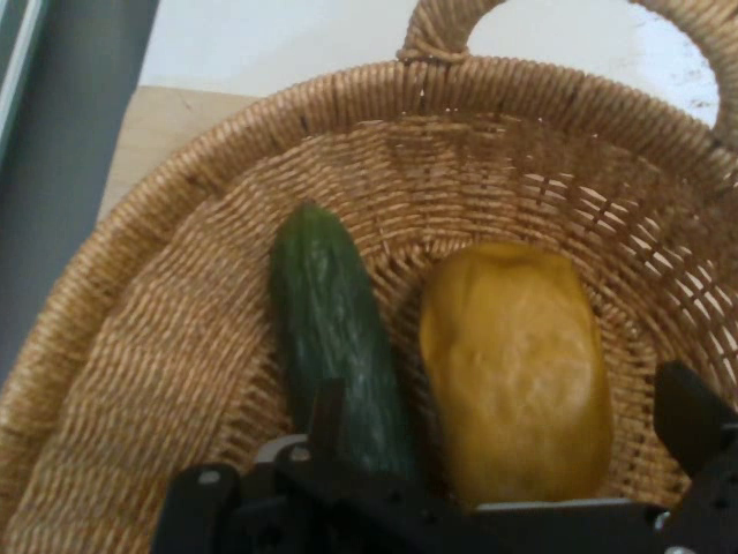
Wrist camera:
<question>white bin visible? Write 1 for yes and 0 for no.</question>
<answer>0</answer>
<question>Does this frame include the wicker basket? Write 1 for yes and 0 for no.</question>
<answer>1</answer>
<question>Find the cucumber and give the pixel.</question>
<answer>(332, 329)</answer>
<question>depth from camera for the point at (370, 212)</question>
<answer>roughly 26.6 cm</answer>
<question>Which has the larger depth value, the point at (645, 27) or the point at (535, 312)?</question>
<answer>the point at (645, 27)</answer>
